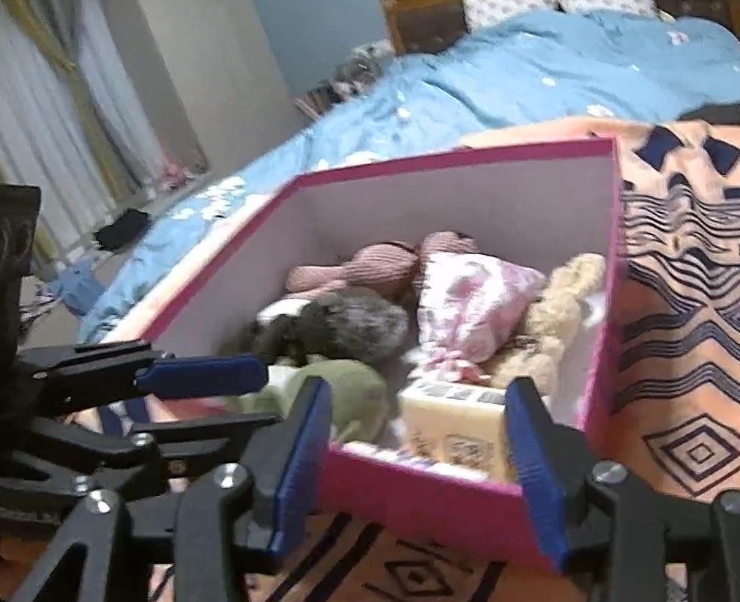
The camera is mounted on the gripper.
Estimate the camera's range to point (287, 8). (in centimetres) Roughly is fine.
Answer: about 241 cm
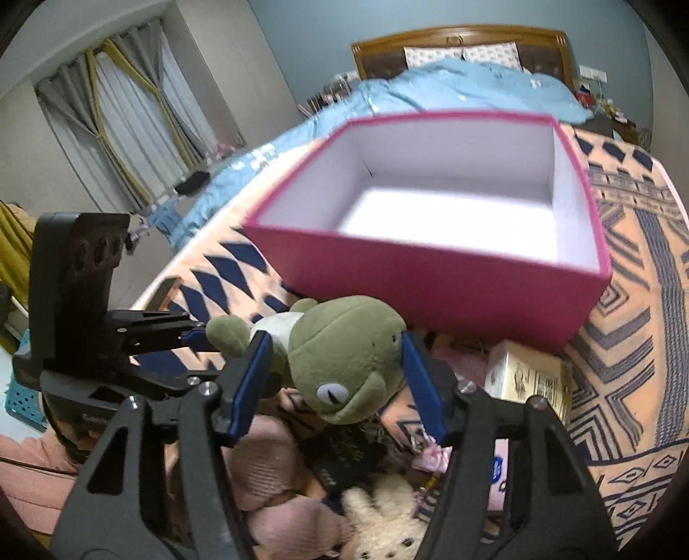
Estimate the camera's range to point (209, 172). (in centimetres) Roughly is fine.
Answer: about 201 cm
